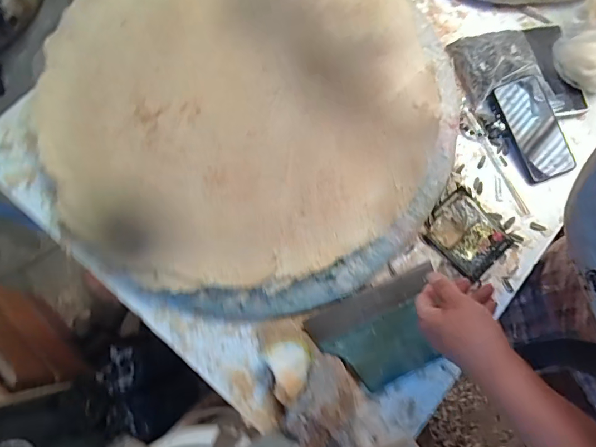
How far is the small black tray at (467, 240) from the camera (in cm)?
59.5
